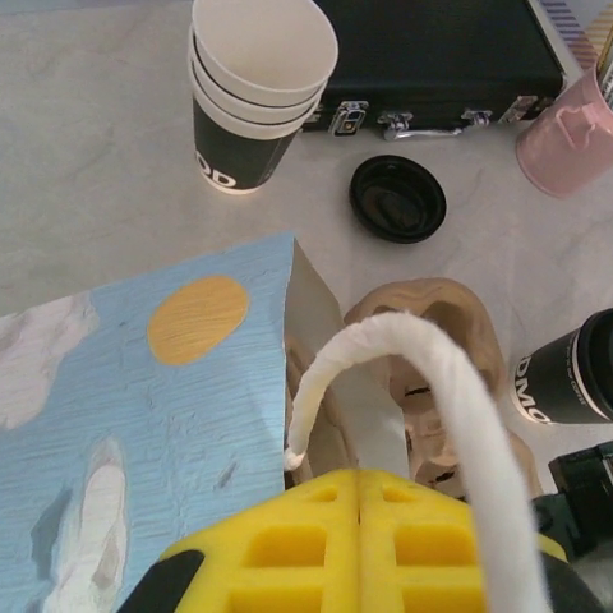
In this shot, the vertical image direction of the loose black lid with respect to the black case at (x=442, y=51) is down.
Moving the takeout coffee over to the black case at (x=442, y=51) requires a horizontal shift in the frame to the left.
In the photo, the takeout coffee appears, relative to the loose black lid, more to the right.
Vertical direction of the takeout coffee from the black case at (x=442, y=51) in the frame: down
